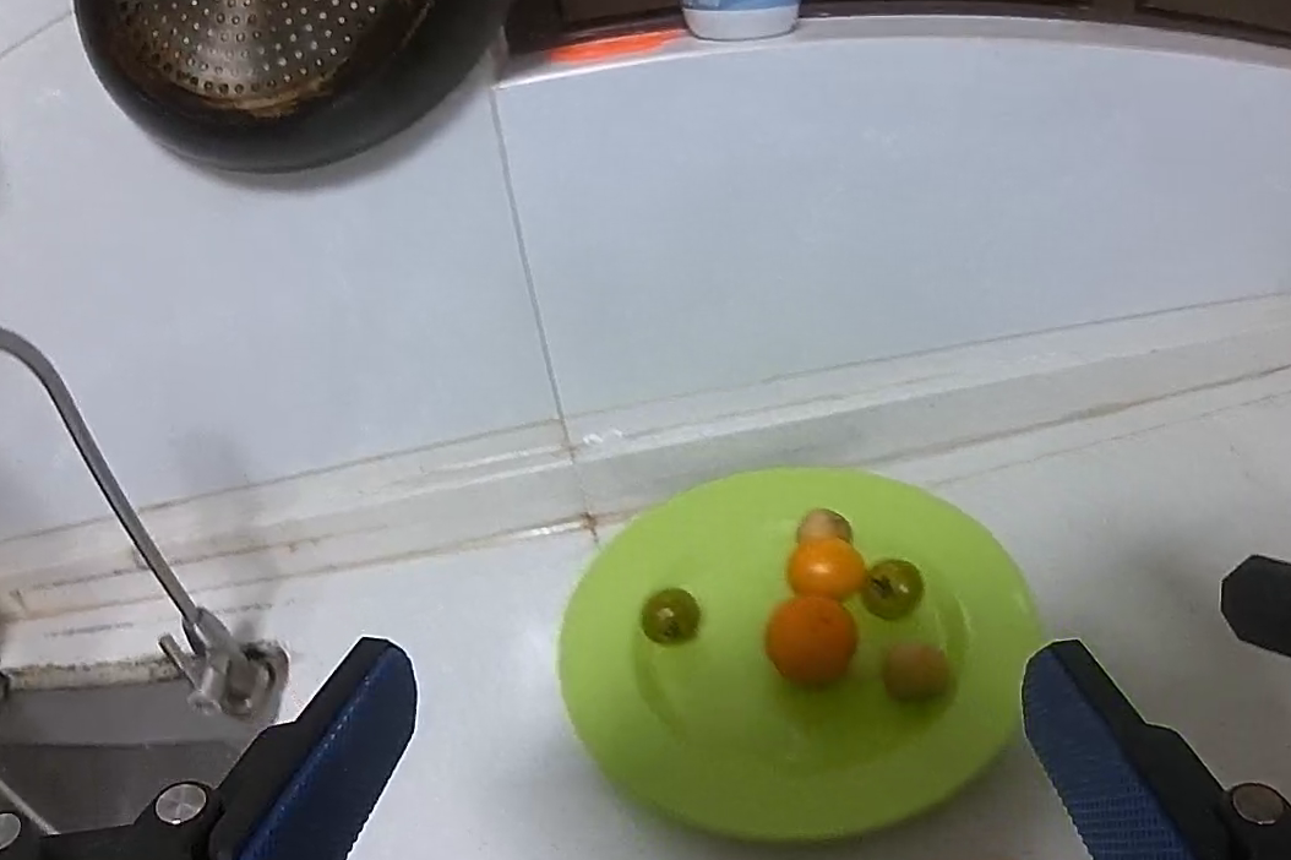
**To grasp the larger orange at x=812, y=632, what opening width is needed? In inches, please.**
1.5

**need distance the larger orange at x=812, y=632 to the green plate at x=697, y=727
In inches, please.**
2.6

